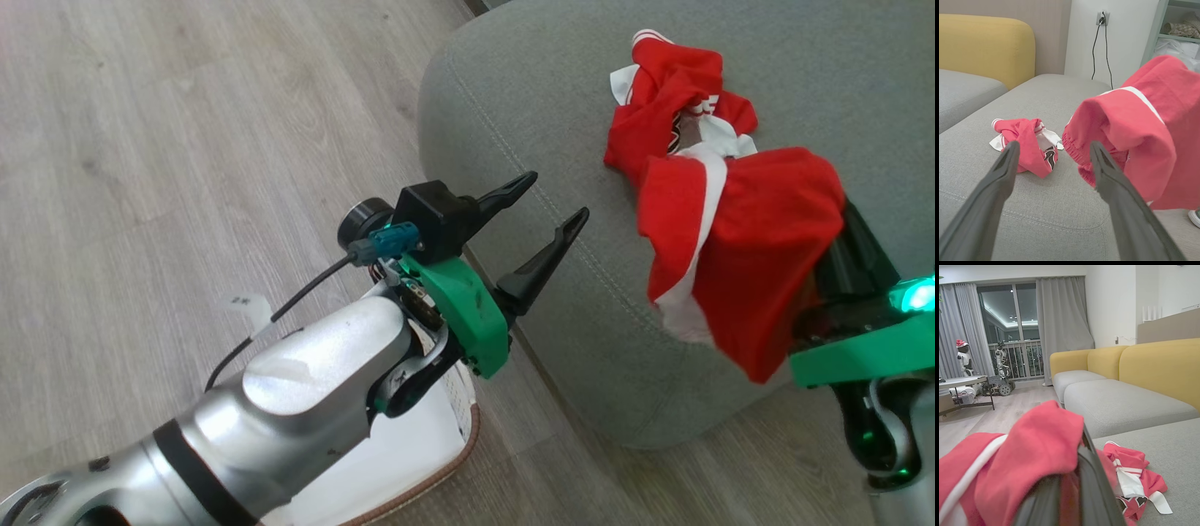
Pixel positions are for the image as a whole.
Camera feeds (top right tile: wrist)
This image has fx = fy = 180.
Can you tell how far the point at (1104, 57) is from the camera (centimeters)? The depth is 138.9 cm.
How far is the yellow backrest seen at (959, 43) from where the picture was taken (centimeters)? It's 105.3 cm away.
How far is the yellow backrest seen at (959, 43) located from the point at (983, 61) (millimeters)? About 202 mm.
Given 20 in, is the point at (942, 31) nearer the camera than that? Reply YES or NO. NO
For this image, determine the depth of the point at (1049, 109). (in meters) The point at (1049, 109) sits about 0.680 m away.
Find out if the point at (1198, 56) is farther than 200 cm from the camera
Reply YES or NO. NO
